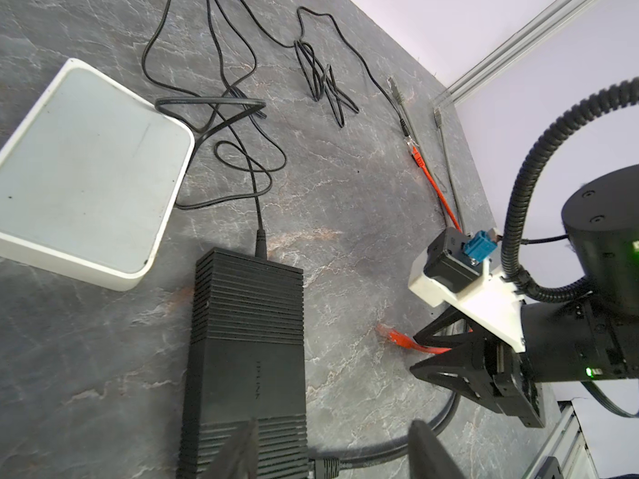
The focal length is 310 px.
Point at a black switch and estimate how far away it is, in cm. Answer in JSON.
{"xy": [248, 338], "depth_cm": 17.9}
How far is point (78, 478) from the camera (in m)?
0.14
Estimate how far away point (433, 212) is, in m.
0.47
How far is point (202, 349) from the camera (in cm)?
16.3
